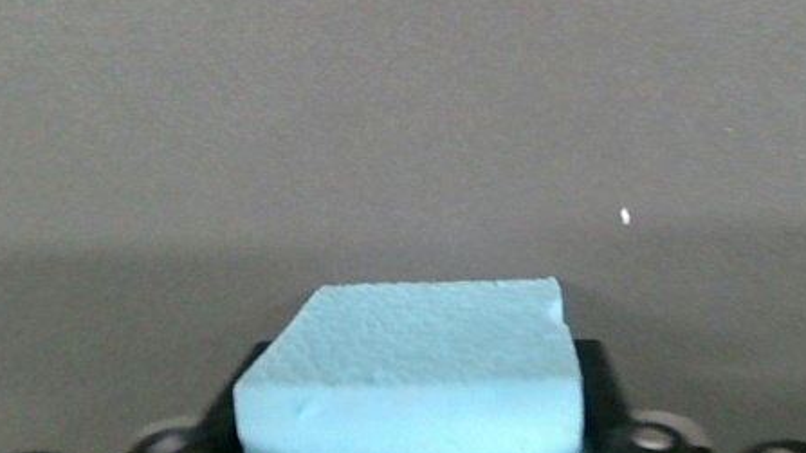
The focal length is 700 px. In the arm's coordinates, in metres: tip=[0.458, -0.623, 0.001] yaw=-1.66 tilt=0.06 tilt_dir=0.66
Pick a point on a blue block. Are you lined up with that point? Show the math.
Blue block: at (410, 419)
Going straight down, the gripper lands at: (430, 402)
Error right in the picture ≈ 0.002 m
Error up in the picture ≈ 0.019 m (measured parallel to the ground, though from here the point appears below the landing spot)
Picture right, in the arm's axes = (cos(yaw), sin(yaw)) = (cos(-1.66), sin(-1.66)) = (-0.089, -0.996)
Picture up, in the arm's axes = (-sin(yaw), cos(yaw)) = (0.996, -0.089)
Move = error right × picture right + error up × picture up = 0.002 × (-0.089, -0.996) + 0.019 × (0.996, -0.089) = (0.019, -0.004) m
Goal = tip + move = (0.458, -0.623) + (0.019, -0.004) = (0.477, -0.627) m
Distance to move = √(0.019² + (-0.004)²) = 0.019 m
Lined up (within 0.02 m)? 0.019 < 0.02, so yes
